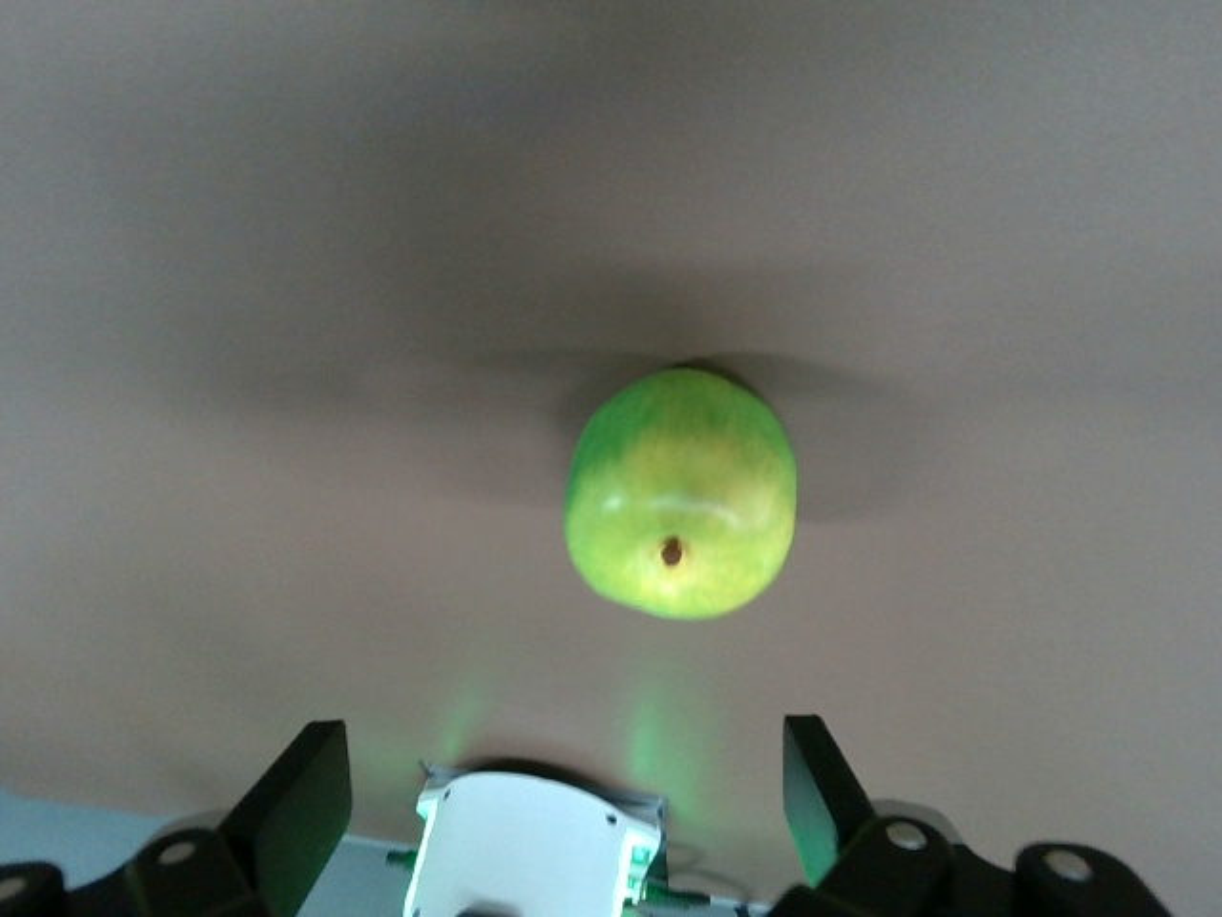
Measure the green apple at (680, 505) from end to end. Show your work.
Real size ≈ 8.4 cm
Opposite edges: (680, 369), (680, 618)
Size in the image = 618 - 369 = 249 px
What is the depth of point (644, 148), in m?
0.213
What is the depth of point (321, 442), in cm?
32.4
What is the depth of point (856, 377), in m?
0.254
